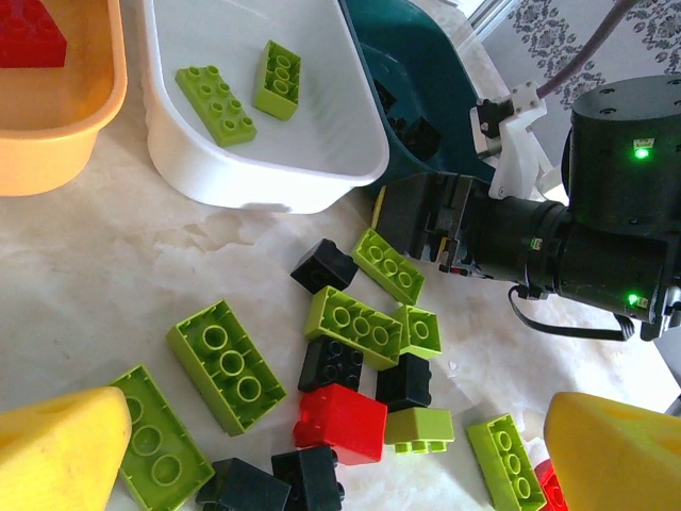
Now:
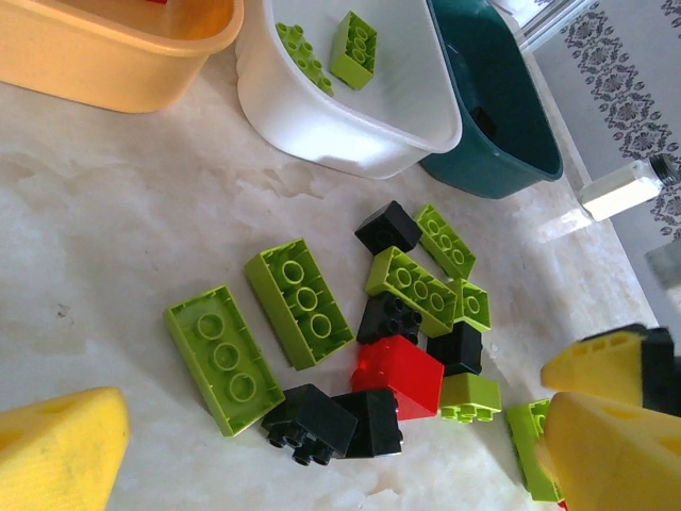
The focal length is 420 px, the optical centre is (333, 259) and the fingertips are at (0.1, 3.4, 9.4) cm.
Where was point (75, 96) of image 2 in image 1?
out of view
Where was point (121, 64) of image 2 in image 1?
[7, 159]
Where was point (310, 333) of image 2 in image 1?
[237, 399]
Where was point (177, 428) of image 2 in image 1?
out of view
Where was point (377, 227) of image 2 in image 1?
[310, 268]
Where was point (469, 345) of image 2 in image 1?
[415, 377]
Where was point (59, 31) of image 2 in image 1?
out of view
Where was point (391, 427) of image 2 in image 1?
[328, 485]
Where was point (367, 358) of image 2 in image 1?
[308, 408]
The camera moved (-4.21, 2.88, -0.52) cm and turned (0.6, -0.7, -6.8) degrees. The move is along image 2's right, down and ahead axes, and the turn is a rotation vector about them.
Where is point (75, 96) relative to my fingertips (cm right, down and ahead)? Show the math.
Same point in image 1: out of view, so can't triangulate
Depth ~ 20.0 cm
Right of the camera ~ -12.5 cm
Down from the camera ~ -7.9 cm
Offset = (right, down, depth) - fingertips = (-12.5, -7.9, 20.0) - (0.1, 3.4, 9.4) = (-12.6, -11.3, 10.6) cm
Between the fingers? no
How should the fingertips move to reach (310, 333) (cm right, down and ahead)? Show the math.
Same point in image 1: (237, 399)
Lens distortion: small
With the camera's turn undone = (237, 399) rotated by (-0.6, 0.7, 6.8) degrees = (226, 391)
Disparity in x = 226 - 310 = -84 px
Pixels from centre = 226 - 333 = -107 px
Depth = (focal length * move right - pixels from centre * move ahead) / disparity = (420 * (-4.21) - (-107) * (-0.52)) / (-84) = (-1768.2 - 55.64) / (-84) = -1823.84 / (-84) = 21.7 cm
Right of the camera = (x - centre x) * depth / focal length = (310 - 333) * 21.7 / 420 = -1.2 cm
Down from the camera = (y - centre y) * depth / focal length = (333 - 259) * 21.7 / 420 = 3.8 cm
Offset = (right, down, depth) - fingertips = (-1.2, 3.8, 21.7) - (0.1, 3.4, 9.4) = (-1.3, 0.4, 12.3) cm
Between the fingers? no
